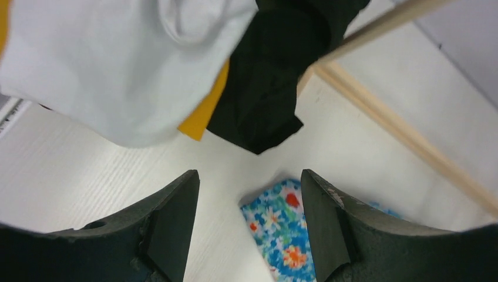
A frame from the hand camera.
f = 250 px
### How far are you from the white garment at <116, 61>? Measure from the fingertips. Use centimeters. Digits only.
16

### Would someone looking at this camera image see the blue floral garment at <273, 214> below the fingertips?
yes

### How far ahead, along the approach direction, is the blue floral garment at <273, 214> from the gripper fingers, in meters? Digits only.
0.09

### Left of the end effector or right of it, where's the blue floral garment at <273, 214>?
right

